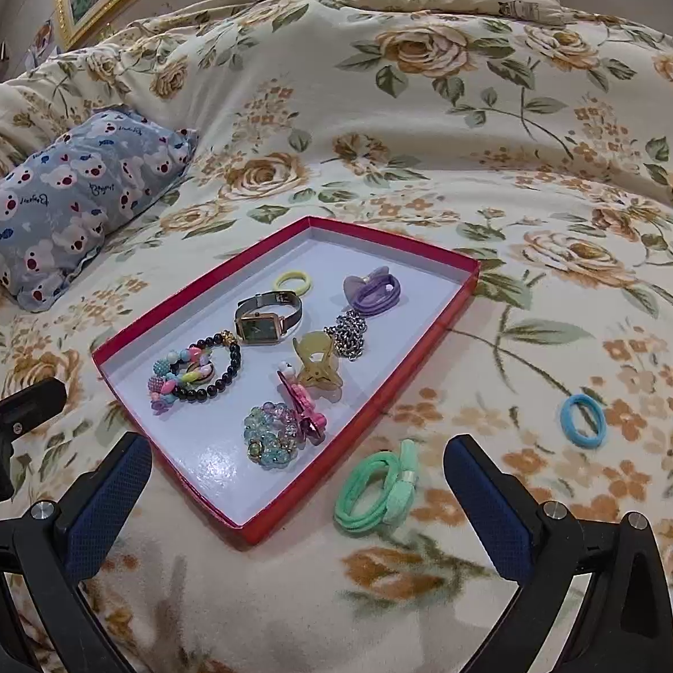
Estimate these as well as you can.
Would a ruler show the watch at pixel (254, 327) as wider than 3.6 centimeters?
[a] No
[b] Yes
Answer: [b]
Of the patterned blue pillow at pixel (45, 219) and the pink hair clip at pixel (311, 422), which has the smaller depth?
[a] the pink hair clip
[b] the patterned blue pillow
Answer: [a]
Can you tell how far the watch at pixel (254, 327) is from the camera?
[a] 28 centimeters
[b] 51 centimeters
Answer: [a]
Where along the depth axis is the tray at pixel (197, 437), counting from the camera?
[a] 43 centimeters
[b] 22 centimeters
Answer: [b]
